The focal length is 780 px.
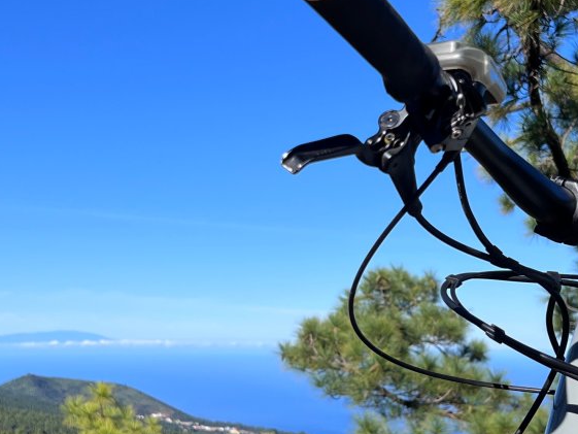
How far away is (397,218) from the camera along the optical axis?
70cm

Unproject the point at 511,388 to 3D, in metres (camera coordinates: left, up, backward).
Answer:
(-0.27, -0.20, -0.92)

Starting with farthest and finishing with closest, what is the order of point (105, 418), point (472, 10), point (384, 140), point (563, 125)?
point (105, 418), point (563, 125), point (472, 10), point (384, 140)

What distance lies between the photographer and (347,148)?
61 centimetres

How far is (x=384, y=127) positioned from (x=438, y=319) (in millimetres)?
5723

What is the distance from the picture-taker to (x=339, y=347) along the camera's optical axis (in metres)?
6.17

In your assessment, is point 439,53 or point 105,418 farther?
point 105,418

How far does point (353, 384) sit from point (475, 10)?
4.00 m

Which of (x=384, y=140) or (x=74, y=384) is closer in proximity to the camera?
(x=384, y=140)

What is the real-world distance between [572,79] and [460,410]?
327 centimetres

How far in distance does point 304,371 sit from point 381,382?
0.75 meters

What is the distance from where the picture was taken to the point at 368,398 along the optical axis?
606cm

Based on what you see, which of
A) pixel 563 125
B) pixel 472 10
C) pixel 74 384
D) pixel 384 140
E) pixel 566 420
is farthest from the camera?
pixel 74 384

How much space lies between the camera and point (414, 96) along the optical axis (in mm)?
622

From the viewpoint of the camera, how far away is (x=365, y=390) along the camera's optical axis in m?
5.97

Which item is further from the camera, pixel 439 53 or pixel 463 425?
pixel 463 425

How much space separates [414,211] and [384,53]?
17 cm

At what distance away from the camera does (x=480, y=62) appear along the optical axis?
649 mm

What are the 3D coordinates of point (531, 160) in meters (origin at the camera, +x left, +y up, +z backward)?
(-0.99, 0.23, -3.17)

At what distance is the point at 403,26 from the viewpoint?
565mm

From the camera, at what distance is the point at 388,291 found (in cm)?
659

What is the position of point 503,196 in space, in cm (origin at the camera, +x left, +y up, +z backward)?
(-130, 12, -471)

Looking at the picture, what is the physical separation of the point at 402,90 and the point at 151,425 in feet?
32.1
